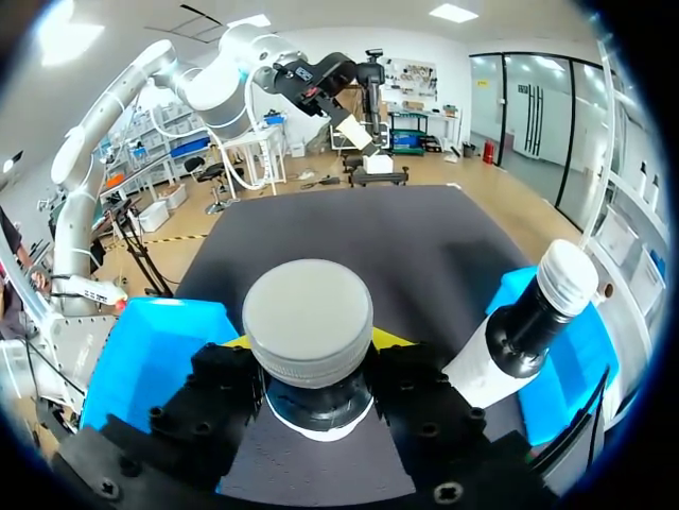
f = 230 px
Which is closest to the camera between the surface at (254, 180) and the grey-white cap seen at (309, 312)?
the grey-white cap seen at (309, 312)
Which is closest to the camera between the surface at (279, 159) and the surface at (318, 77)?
the surface at (318, 77)
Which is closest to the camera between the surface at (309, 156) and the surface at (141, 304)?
the surface at (141, 304)
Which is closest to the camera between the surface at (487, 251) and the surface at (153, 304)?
the surface at (153, 304)
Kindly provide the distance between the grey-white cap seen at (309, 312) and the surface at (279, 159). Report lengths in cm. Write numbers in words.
two hundred eighty-eight centimetres
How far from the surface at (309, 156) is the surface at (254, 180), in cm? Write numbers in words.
one hundred twenty-three centimetres
